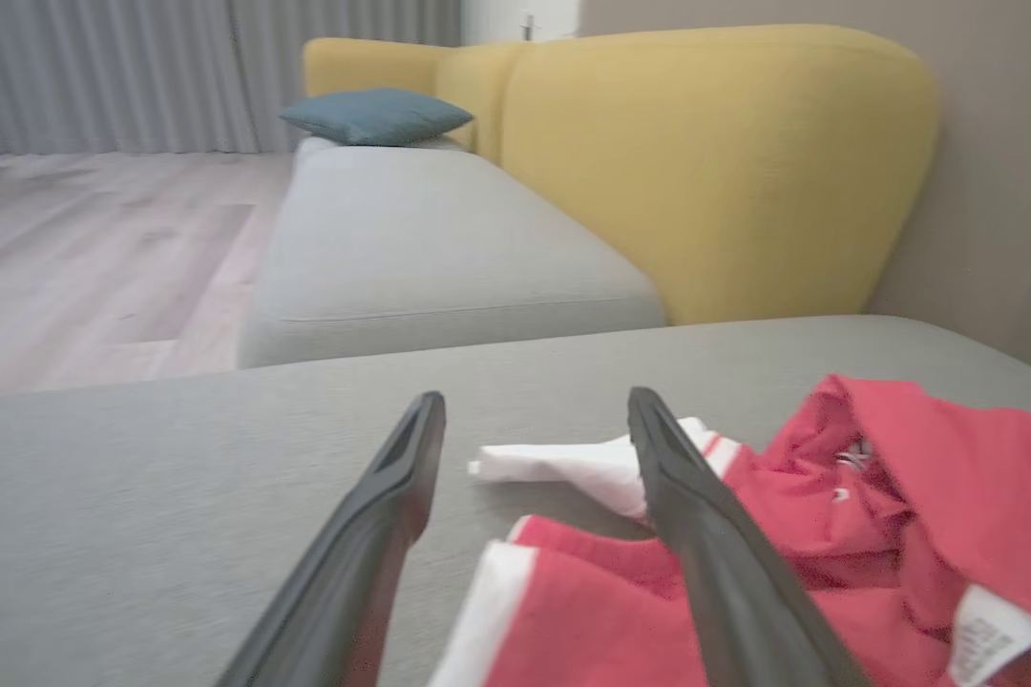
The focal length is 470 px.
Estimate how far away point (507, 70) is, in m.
1.429
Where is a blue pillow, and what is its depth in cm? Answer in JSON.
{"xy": [384, 115], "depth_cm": 145.0}
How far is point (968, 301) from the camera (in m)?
0.621
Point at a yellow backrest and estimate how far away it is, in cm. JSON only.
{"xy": [727, 144], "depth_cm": 58.9}
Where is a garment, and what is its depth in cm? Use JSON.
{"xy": [922, 499], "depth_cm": 17.9}
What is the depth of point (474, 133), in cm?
169.5
